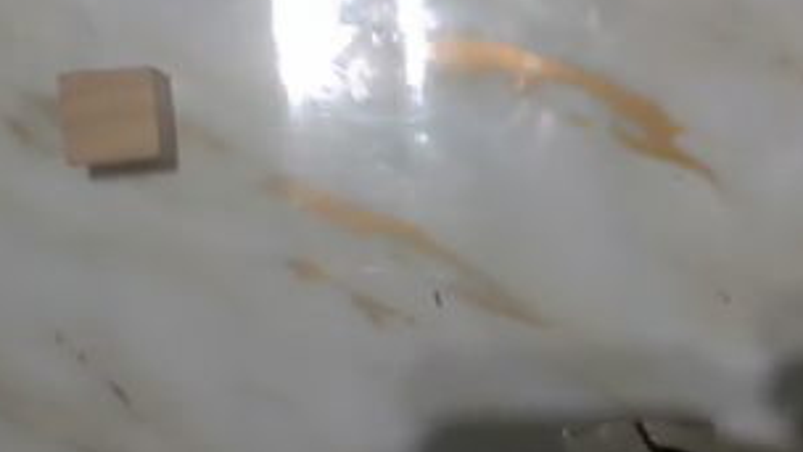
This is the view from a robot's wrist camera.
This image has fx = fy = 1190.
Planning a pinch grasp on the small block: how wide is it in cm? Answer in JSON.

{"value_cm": 3.4}

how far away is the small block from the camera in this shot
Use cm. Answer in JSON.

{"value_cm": 38.4}

